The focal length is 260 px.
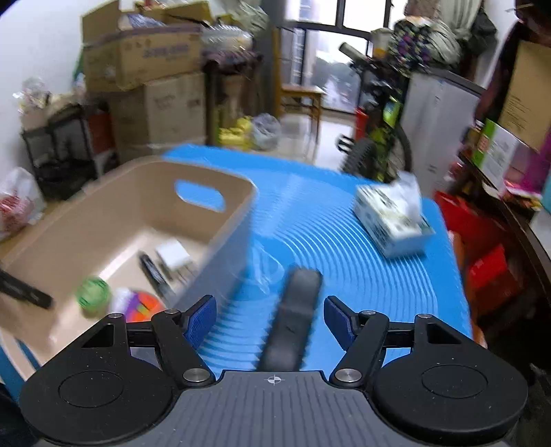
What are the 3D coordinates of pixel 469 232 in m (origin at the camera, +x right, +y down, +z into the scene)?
(0.759, -0.038, 0.797)

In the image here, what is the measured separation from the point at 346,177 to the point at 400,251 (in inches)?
10.08

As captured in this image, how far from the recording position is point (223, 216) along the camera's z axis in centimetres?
33.3

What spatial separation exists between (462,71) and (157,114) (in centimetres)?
207.4

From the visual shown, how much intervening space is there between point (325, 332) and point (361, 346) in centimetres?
22.2

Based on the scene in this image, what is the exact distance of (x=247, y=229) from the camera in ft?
0.881

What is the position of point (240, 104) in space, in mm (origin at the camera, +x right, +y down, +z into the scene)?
(-233, -945, 1585)

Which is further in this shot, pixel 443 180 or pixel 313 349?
pixel 443 180

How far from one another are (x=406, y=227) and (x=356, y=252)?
0.088m

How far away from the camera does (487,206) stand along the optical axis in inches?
33.52

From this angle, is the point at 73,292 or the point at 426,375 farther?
the point at 73,292

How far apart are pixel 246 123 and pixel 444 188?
129.2 cm

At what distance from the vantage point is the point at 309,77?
8.476 ft

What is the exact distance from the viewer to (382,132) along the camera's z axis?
2.860ft

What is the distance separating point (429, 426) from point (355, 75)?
3.256 meters

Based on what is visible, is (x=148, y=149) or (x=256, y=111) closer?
(x=148, y=149)

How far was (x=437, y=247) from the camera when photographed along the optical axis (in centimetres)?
40.2

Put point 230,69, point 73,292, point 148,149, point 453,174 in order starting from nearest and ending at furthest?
1. point 73,292
2. point 148,149
3. point 453,174
4. point 230,69

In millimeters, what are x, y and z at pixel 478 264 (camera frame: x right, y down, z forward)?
(706, 77, 687)

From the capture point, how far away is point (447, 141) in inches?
41.68

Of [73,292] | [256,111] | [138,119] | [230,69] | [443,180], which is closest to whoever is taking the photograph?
[73,292]

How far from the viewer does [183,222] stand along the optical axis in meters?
0.365

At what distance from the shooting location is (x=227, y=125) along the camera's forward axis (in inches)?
58.40
